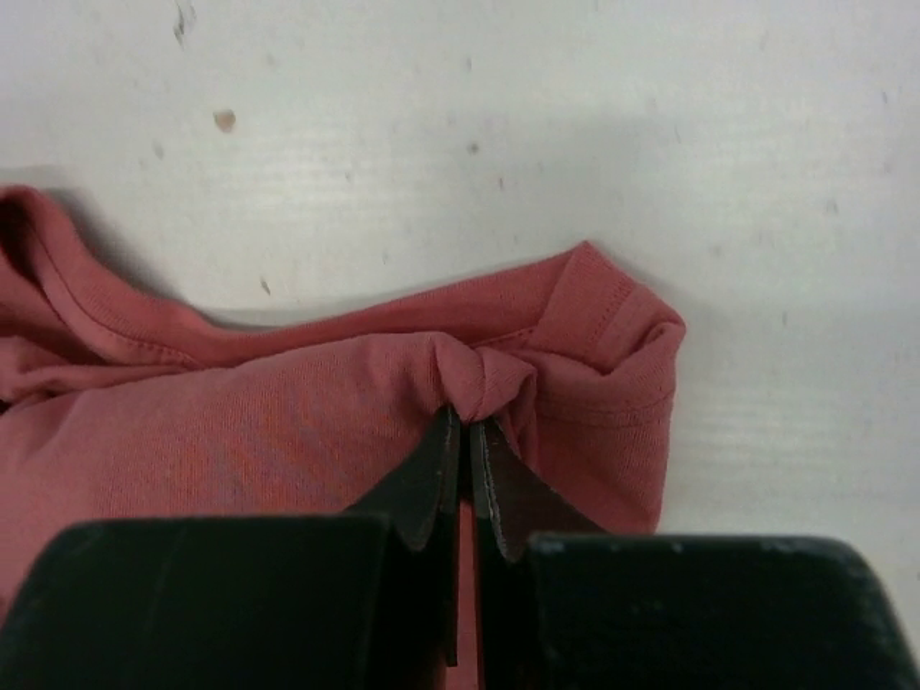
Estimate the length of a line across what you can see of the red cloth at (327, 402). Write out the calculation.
True size ≈ 19.0 cm
Endpoints: (10, 402), (670, 402)
Size in pixels = 670 − 10 = 660 px
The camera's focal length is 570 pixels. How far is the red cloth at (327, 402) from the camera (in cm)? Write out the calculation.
Distance = focal length × true size ÷ size in pixels = 570 × 19.0 ÷ 660 = 16.4 cm
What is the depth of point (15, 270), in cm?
16.8
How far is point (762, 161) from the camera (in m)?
0.134
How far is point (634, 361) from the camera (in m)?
0.139
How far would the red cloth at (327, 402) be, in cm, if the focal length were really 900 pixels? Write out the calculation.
Distance = focal length × true size ÷ size in pixels = 900 × 19.0 ÷ 660 = 25.9 cm
